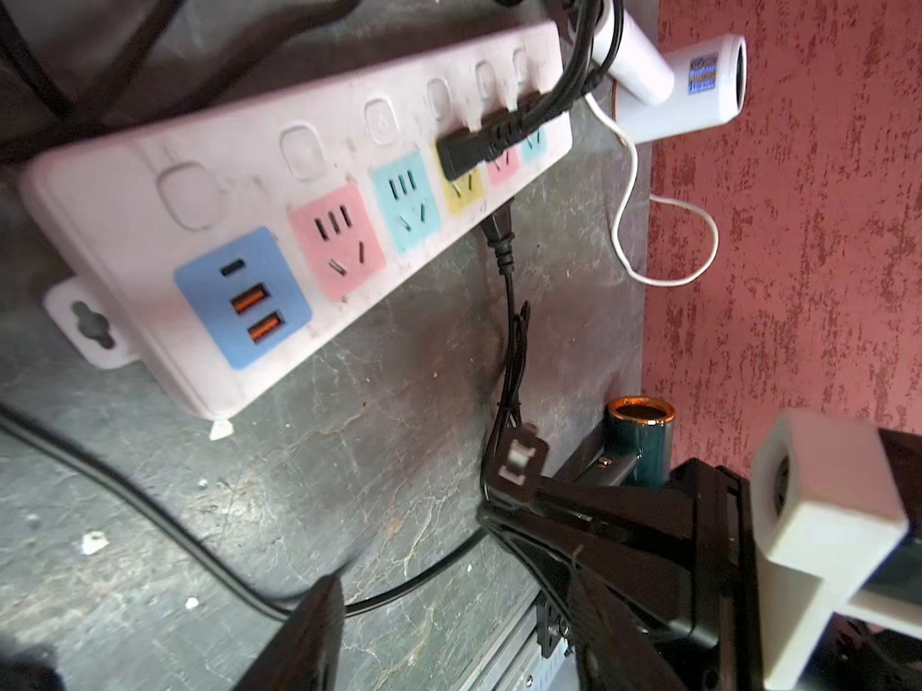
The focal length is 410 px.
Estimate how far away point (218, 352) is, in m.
0.13
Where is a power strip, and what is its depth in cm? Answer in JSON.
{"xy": [236, 223], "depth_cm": 12.9}
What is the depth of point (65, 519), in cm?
12.7
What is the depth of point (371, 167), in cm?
16.8
